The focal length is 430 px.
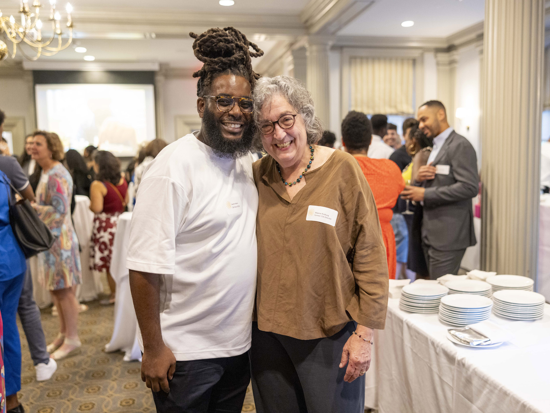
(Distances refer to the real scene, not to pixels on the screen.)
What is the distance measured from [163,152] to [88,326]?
10.2ft

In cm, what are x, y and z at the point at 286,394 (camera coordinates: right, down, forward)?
(4, 60, 137)

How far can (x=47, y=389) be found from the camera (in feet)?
8.93

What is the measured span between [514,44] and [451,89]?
6.09 meters

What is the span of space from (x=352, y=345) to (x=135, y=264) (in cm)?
66

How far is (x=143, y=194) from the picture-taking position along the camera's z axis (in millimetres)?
1156

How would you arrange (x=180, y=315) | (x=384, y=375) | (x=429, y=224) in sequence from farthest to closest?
(x=429, y=224) > (x=384, y=375) > (x=180, y=315)

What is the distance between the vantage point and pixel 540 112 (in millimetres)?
2378

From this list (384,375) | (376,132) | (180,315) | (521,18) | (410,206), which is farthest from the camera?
(376,132)

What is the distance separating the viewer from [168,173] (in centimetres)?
116

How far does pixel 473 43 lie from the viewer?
23.6ft

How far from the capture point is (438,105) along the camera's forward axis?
112 inches

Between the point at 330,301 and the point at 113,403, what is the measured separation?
75.0 inches

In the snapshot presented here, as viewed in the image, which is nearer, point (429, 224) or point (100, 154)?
point (429, 224)

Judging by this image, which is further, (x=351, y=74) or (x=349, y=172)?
(x=351, y=74)

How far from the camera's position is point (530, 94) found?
2.35 meters

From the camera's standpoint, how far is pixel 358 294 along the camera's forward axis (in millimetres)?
1322

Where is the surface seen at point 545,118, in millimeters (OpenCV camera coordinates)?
(4379, -1418, 6847)

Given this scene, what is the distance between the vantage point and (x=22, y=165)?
4908 millimetres

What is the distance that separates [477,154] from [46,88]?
9075 millimetres

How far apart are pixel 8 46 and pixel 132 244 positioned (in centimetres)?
889

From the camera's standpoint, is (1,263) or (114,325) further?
(114,325)

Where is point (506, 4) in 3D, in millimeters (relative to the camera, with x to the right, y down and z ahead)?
(1307, -1143, 2396)
